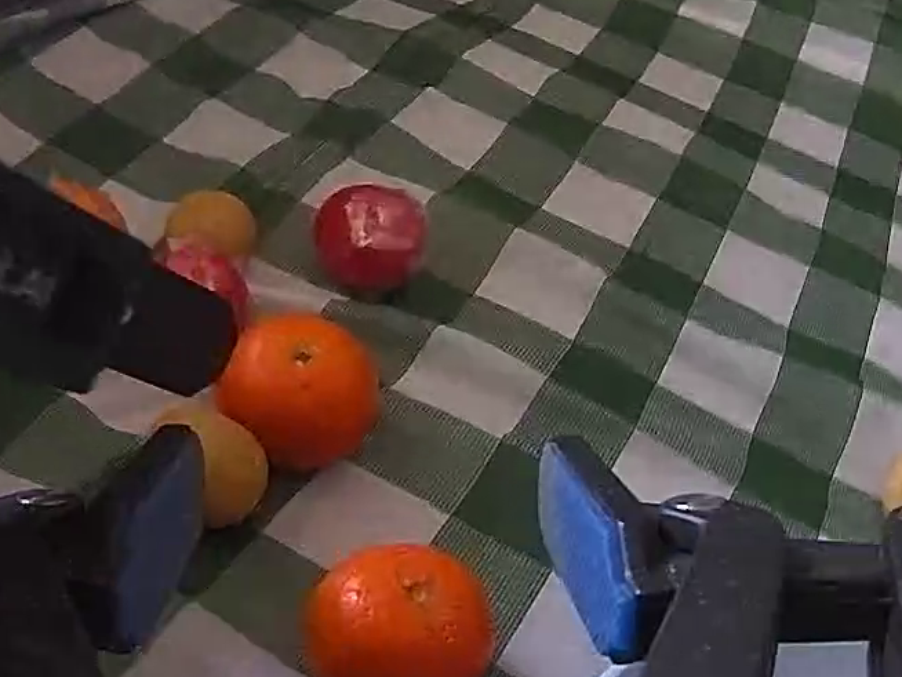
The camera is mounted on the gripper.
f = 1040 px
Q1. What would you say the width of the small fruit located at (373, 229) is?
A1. Around 3.2 cm

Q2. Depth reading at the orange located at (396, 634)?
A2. Around 18.9 cm

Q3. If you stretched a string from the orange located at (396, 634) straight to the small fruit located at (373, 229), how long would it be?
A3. Around 13.1 cm

